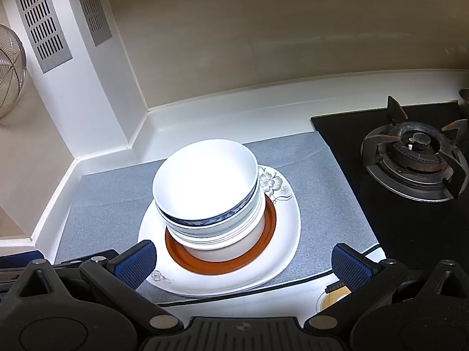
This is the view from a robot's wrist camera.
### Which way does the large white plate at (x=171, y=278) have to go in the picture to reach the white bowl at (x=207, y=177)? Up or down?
up

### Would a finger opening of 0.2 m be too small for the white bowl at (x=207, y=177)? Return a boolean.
false

